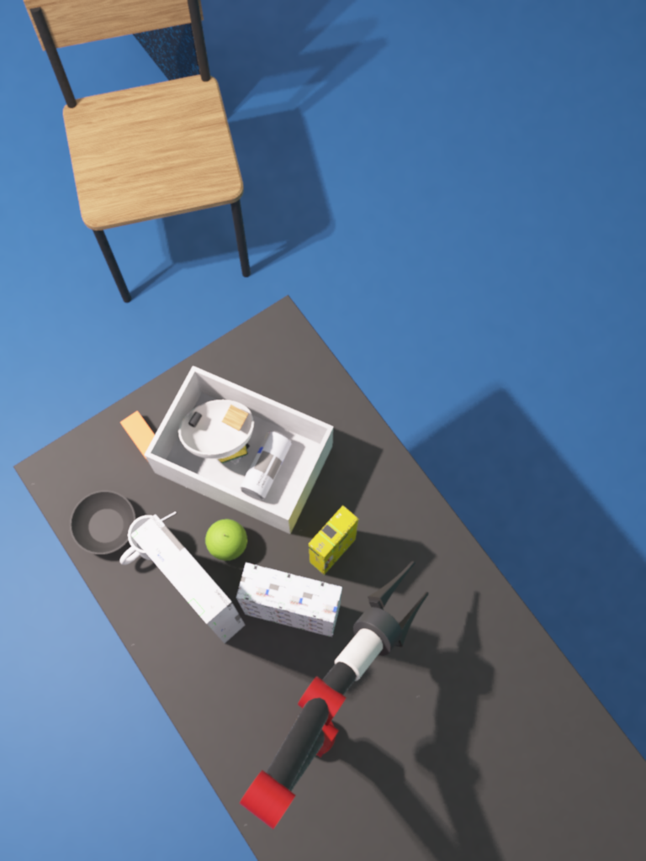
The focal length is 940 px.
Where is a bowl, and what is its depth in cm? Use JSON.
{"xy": [214, 431], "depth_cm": 187.1}
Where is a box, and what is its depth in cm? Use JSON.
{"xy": [289, 599], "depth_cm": 160.0}
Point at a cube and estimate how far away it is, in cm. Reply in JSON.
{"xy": [235, 417], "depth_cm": 180.3}
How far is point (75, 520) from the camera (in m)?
1.83
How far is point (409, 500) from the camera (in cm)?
187.1
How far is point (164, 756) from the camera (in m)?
2.50
